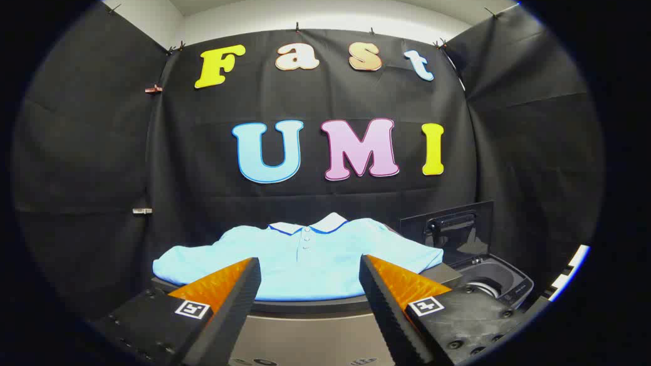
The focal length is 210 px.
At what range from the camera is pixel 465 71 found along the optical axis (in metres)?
0.931

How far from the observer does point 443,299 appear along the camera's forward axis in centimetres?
6.9

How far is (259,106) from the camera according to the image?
33.09 inches

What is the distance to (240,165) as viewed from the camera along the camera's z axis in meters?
0.837

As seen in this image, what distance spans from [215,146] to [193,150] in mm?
111

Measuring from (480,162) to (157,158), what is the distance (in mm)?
1754

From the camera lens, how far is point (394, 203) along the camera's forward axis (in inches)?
37.92

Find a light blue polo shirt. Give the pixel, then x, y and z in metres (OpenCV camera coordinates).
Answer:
[306, 258], at (-0.025, 0.124, 0.274)

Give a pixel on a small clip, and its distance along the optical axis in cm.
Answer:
[143, 211], 63.9 cm

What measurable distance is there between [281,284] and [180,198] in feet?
2.793

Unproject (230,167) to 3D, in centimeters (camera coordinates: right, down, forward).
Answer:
(-41.2, -7.5, 82.8)

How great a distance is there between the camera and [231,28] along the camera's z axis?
31.40 inches

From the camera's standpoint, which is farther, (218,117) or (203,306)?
(218,117)

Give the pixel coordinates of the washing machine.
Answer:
[497, 283]

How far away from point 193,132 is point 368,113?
0.843 meters

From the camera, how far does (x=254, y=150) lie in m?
0.845

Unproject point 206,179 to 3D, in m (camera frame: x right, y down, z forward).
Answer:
(-0.527, -0.013, 0.806)

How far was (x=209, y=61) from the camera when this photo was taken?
777 mm

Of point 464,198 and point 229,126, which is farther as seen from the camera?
point 464,198

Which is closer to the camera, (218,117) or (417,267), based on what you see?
(417,267)
